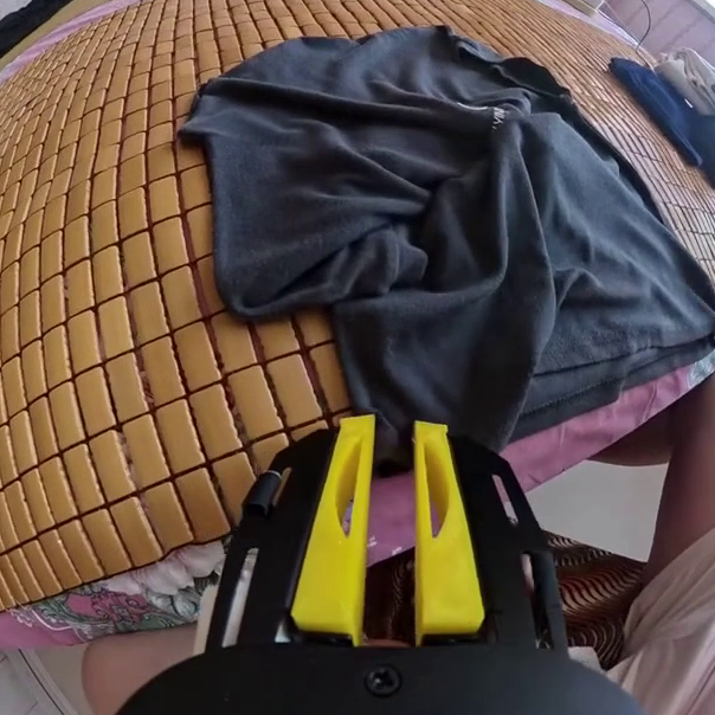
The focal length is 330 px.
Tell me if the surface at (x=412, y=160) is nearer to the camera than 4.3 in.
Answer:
No
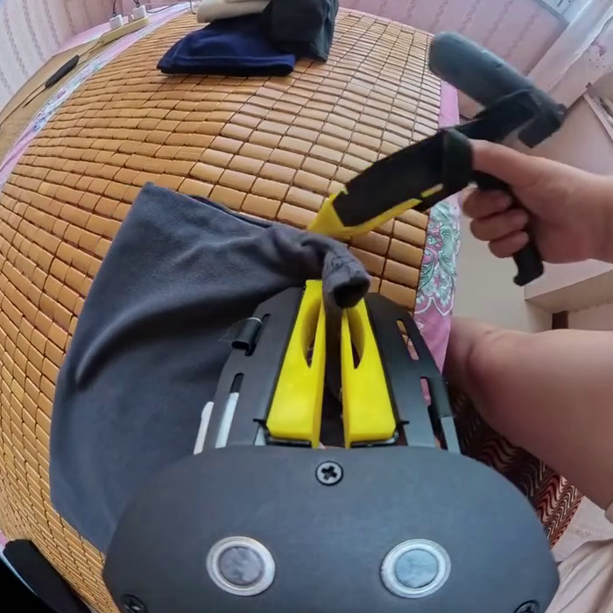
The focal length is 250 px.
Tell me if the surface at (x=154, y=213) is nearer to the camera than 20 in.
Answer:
Yes
